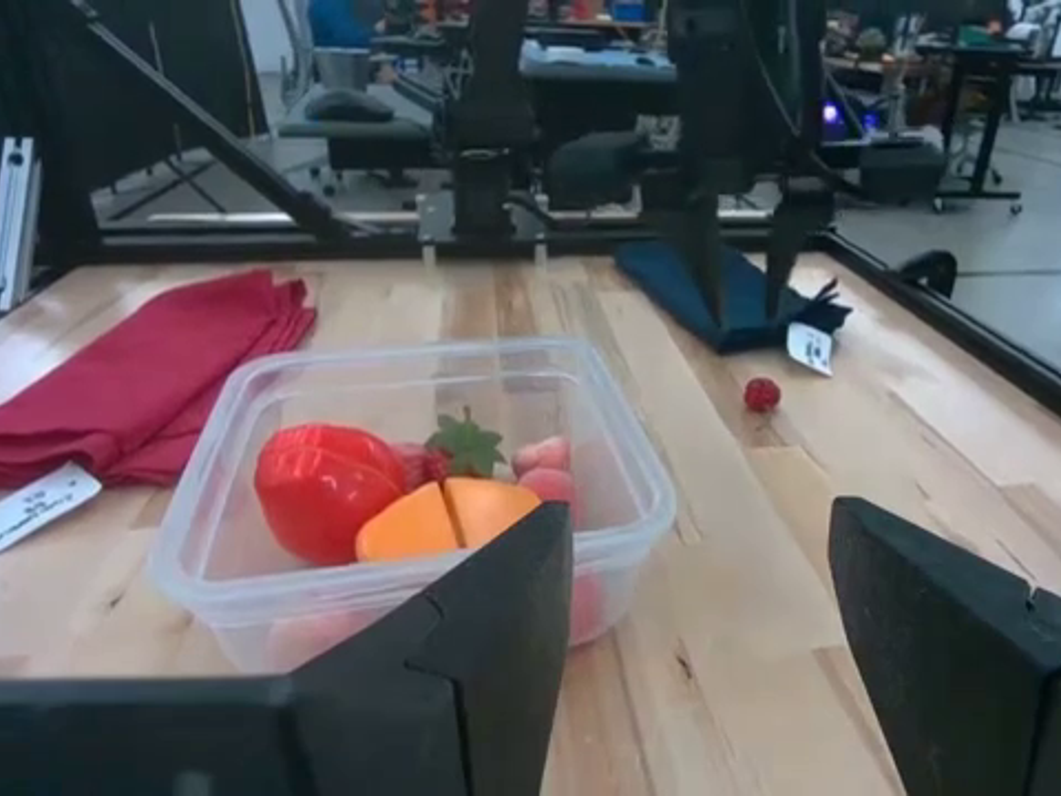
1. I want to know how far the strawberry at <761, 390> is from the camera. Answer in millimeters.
The camera is 455 mm from the strawberry at <761, 390>.
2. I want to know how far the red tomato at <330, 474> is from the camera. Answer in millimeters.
The camera is 289 mm from the red tomato at <330, 474>.
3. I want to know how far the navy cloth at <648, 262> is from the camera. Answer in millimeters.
The camera is 674 mm from the navy cloth at <648, 262>.
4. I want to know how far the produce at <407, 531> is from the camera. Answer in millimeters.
The camera is 283 mm from the produce at <407, 531>.
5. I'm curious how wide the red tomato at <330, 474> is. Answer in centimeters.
Roughly 5.2 cm.
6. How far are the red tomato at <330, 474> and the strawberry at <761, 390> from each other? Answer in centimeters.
It's about 26.5 cm.
